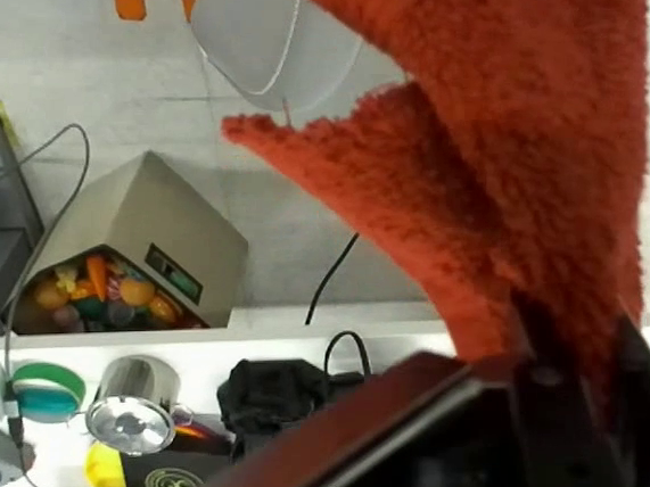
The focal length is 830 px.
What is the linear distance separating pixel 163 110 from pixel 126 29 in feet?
0.498

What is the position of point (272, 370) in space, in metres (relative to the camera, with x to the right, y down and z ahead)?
(-0.055, 0.138, 0.920)

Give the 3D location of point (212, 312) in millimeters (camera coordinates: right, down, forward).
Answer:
(-190, 118, 1466)

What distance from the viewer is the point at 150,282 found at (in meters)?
1.451

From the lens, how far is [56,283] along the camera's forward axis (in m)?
1.497

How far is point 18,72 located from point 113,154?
20.1 centimetres

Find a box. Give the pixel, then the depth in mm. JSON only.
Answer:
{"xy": [183, 227], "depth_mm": 1515}

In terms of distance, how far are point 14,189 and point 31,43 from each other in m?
0.285

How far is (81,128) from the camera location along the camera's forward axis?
1544mm

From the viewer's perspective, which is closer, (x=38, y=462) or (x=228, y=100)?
(x=38, y=462)

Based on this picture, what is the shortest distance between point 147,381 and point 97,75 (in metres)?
0.697

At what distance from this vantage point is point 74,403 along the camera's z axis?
3.337ft

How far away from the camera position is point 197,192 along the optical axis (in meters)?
1.597

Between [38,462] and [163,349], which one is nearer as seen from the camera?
[163,349]

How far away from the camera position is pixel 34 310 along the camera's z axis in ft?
4.968

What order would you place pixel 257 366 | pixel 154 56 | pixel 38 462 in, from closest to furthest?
pixel 257 366 → pixel 38 462 → pixel 154 56

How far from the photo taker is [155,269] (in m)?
1.408

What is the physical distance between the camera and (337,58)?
1.501 feet
